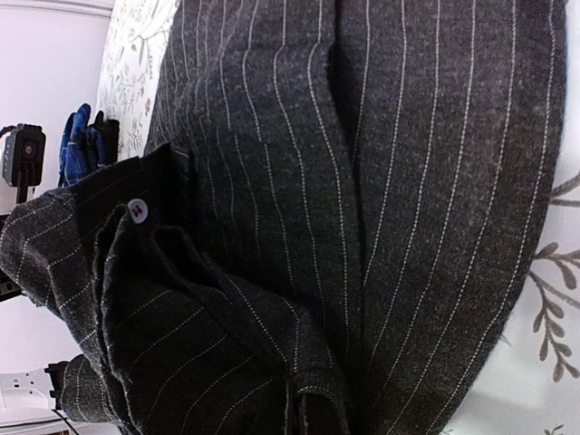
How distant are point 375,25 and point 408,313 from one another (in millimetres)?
97

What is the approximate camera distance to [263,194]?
0.441 feet

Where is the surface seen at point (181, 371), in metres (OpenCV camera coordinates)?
(-0.040, 0.057, 0.099)

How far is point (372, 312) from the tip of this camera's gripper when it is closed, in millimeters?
34

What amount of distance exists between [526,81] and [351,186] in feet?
0.217

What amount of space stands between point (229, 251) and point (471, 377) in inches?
4.92

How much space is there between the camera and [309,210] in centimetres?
11.7

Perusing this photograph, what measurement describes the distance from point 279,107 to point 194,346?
0.098 m

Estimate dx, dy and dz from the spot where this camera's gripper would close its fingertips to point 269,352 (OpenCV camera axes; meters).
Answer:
(-0.009, -0.003, 0.012)

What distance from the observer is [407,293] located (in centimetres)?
9.3

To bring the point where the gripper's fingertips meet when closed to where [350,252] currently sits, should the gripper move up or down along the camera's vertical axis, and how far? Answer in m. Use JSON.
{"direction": "up", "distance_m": 0.039}

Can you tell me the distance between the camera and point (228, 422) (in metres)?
0.091

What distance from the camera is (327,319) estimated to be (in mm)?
116

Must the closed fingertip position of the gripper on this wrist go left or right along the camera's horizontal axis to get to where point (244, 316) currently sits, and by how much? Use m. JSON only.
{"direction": "left", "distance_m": 0.020}

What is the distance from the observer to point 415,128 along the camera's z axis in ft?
0.283

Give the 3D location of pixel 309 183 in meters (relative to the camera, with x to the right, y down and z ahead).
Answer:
(0.007, -0.012, 0.115)

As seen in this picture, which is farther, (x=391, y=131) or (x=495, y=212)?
(x=391, y=131)

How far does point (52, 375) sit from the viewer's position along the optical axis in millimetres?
375

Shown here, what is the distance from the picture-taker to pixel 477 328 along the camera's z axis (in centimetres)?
7.5

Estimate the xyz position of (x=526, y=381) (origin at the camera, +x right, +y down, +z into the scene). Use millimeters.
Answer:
(68, 48, 62)

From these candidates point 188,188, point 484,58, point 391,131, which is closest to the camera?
point 484,58

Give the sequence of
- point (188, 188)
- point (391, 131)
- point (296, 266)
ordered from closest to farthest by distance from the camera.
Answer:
point (391, 131)
point (296, 266)
point (188, 188)

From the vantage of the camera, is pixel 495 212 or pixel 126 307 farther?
pixel 126 307

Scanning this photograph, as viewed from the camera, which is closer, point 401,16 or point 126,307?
point 401,16

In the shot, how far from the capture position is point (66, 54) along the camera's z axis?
1.615 feet

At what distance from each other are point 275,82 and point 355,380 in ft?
0.395

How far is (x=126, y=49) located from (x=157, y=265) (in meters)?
0.377
